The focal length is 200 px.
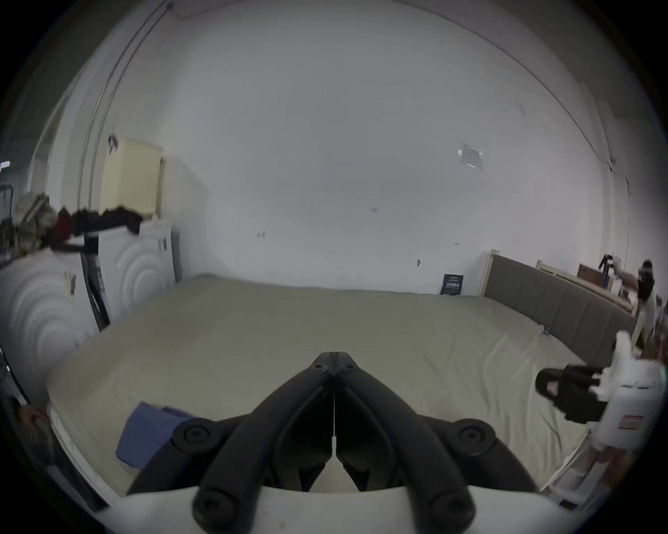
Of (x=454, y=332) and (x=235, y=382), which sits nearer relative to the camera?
(x=235, y=382)

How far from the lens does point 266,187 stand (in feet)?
3.450

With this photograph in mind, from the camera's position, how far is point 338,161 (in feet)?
3.393

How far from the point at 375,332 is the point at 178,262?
135.2 cm

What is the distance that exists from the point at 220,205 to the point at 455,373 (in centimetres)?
141.4

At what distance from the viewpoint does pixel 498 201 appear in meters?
1.104

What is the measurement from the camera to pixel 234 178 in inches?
40.46

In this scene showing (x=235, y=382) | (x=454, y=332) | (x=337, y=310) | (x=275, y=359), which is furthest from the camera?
(x=337, y=310)

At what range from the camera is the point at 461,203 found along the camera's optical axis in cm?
110.6

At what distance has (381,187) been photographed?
1076 millimetres

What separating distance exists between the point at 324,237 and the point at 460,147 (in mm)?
1138

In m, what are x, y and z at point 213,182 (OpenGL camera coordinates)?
(-0.761, 0.539, -1.024)

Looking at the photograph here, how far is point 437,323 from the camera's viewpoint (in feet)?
2.612

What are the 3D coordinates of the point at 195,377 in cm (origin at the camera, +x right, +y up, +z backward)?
(-37.4, -29.5, -39.1)

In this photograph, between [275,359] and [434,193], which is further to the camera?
[434,193]

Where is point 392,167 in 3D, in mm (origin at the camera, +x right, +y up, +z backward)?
(347, 596, -1050)

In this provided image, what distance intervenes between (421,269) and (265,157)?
3.900ft

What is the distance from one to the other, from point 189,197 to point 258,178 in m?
0.514

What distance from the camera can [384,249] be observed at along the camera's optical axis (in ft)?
3.803

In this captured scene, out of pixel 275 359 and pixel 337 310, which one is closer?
pixel 275 359

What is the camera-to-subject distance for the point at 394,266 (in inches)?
46.55

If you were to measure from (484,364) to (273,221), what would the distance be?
3.978 ft

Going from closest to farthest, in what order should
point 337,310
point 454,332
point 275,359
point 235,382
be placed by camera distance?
point 235,382, point 275,359, point 454,332, point 337,310
